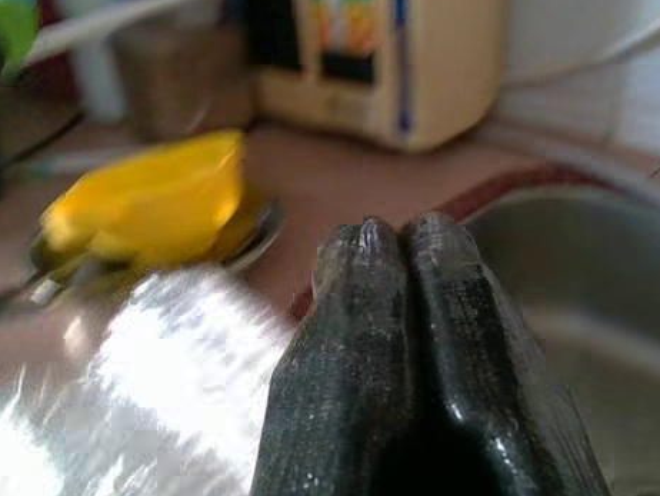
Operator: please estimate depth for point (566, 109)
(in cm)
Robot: roughly 55.0 centimeters
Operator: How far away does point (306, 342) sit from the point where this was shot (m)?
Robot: roughly 0.066 meters
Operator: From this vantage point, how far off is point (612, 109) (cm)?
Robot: roughly 52.0 centimeters
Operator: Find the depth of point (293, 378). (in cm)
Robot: roughly 6.3 centimeters
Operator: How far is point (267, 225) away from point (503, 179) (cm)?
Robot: roughly 21.7 centimeters
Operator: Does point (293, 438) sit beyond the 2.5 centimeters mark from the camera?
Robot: yes
